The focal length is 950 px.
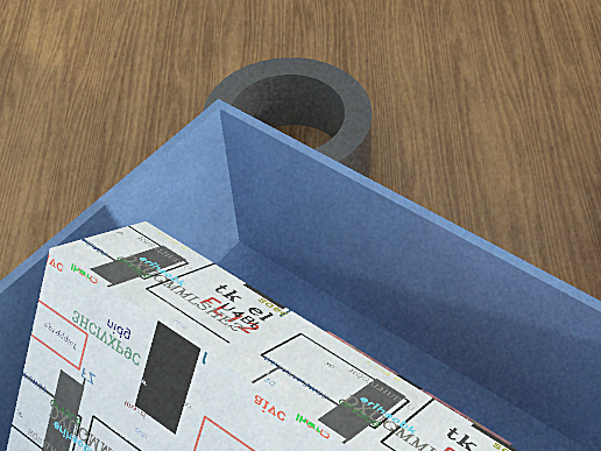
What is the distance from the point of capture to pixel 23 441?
444 millimetres

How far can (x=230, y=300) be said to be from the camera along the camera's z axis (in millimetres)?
412

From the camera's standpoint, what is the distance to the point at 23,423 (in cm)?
44.1

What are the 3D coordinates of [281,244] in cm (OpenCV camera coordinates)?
(-1.2, 1.1, 58.0)

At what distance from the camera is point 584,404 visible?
484 millimetres

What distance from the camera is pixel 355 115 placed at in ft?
2.03

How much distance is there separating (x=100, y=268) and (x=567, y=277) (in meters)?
0.31

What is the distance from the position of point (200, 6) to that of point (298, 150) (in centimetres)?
32.0

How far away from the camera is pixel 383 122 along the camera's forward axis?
683mm

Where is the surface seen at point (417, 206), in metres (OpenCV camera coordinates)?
(0.059, -0.009, 0.472)

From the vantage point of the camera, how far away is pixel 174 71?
0.73m

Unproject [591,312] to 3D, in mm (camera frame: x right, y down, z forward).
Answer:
(135, 41, 432)

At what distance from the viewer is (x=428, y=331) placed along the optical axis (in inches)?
21.12

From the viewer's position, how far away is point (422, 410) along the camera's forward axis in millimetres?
377
